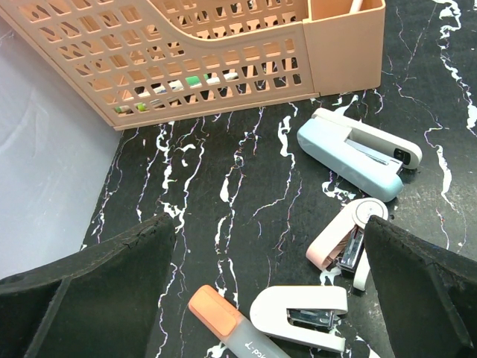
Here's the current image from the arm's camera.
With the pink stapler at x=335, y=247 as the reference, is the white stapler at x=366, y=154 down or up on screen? up
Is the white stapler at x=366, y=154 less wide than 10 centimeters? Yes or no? yes
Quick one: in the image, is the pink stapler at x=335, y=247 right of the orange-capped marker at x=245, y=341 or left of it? right
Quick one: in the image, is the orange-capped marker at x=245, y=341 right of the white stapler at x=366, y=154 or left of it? left
